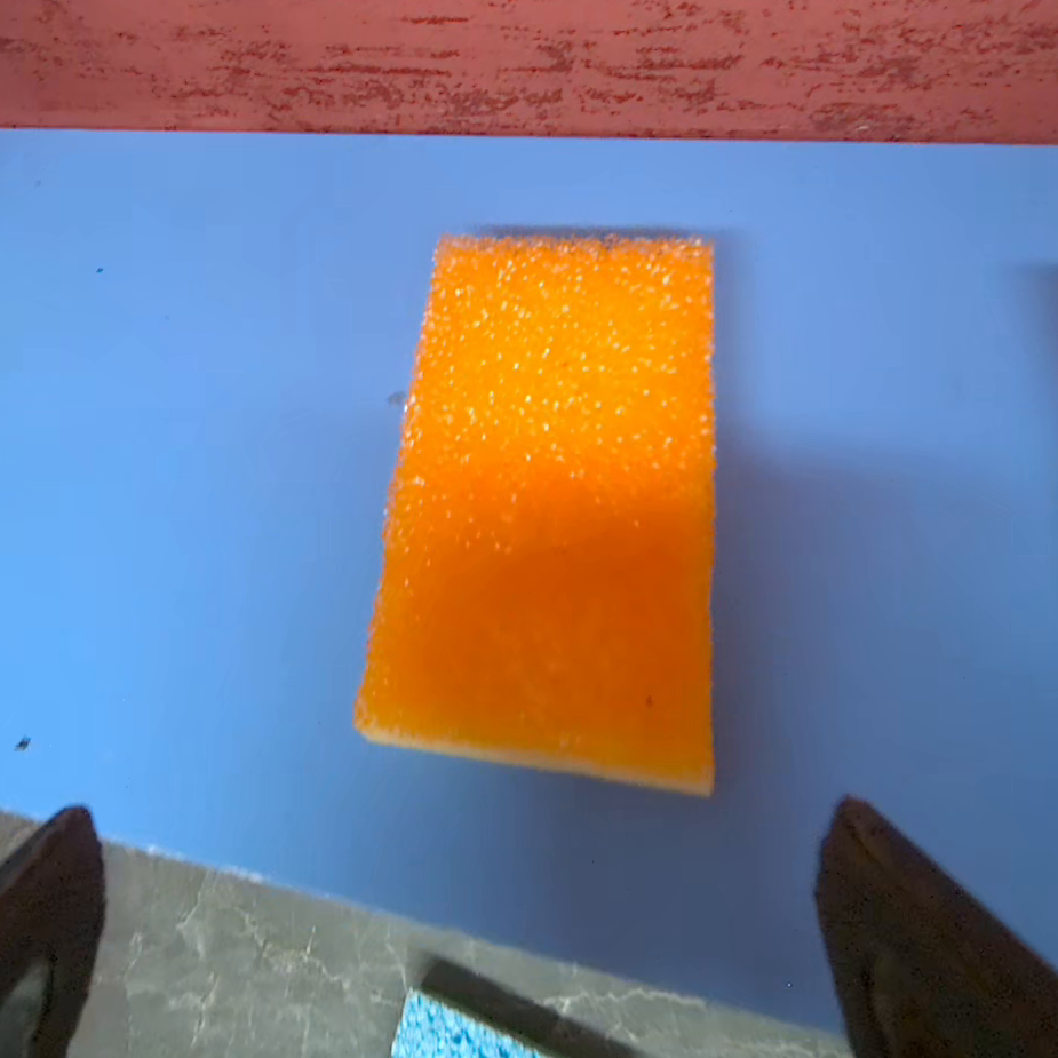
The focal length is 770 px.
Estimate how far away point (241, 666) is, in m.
0.179
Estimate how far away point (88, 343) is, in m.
0.232
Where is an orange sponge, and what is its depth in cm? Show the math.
Location: (553, 511)
Edge pixels: (534, 766), (538, 236)
Span in the image = √((538 - 534)² + (766 - 236)²) = 530 px
Actual span ≈ 11.8 cm
Distance = focal length · actual span / span in the image = 770 · 11.8 / 530 = 17.1 cm
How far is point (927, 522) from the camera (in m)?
0.168
